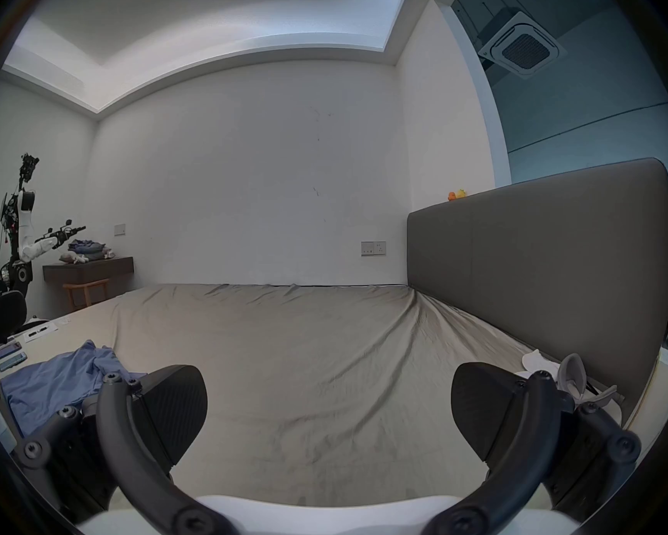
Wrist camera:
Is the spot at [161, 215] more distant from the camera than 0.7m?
Yes.

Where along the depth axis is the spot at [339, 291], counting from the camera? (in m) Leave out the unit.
1.336

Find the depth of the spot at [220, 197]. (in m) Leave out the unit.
1.381

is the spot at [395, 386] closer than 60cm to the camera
Yes.

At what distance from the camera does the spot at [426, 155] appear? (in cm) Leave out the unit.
118.0

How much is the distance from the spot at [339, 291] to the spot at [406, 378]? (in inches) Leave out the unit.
35.2

